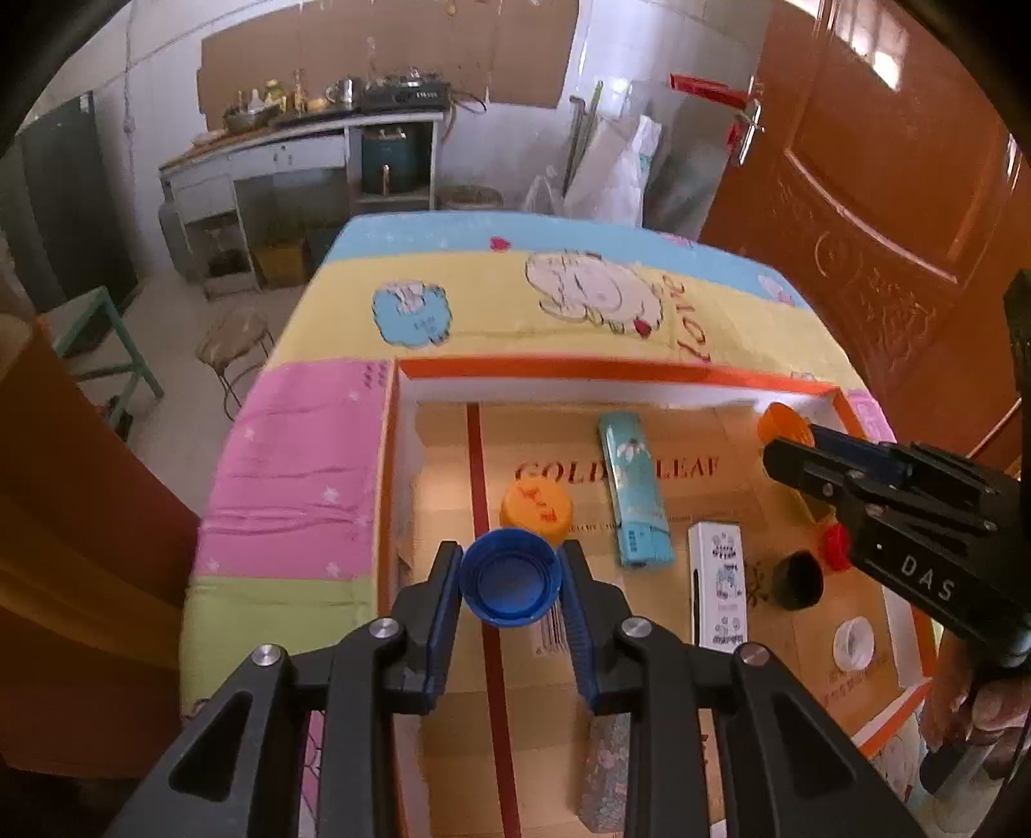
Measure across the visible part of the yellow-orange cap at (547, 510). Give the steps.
Real size ≈ 2.8 cm
Opposite edges: (505, 493), (570, 520)
Size in the image = √((570 − 505)² + (520 − 493)²) = 70 px
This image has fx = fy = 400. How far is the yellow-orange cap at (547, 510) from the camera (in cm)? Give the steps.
Depth = focal length × real size / size in the image = 400 × 2.8 / 70 = 16.0 cm
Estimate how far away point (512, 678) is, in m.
0.13
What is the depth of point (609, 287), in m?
0.28
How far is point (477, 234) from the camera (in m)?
0.32
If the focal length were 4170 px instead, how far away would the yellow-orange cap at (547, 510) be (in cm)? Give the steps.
Depth = focal length × real size / size in the image = 4170 × 2.8 / 70 = 166.8 cm
